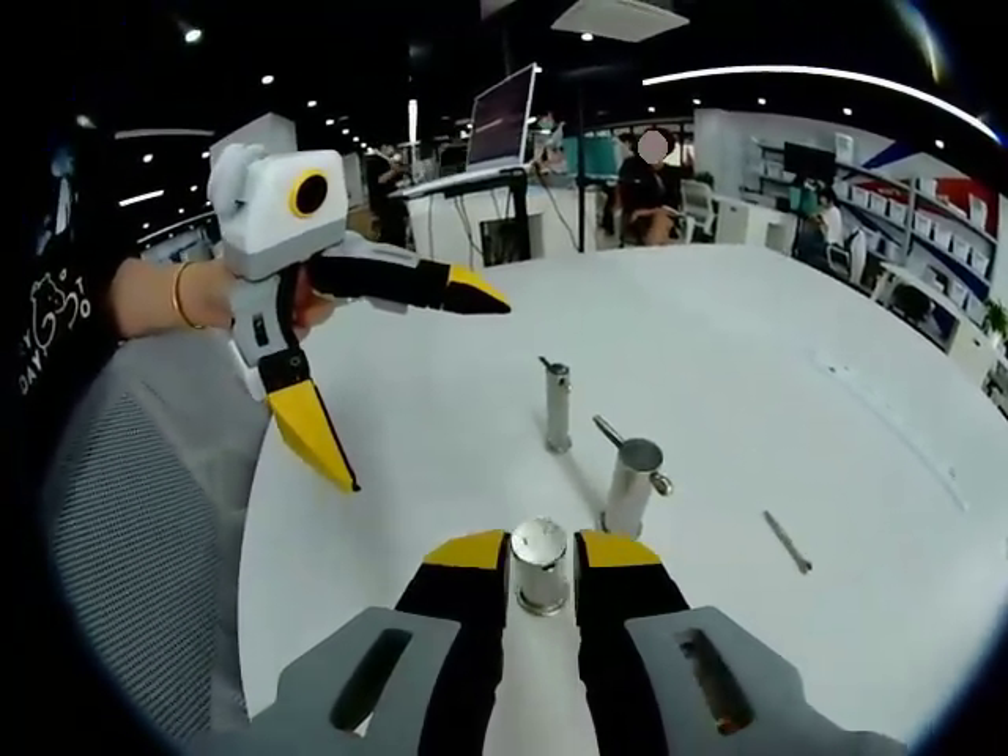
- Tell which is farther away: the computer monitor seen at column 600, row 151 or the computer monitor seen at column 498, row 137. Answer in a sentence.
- The more distant is the computer monitor seen at column 600, row 151.
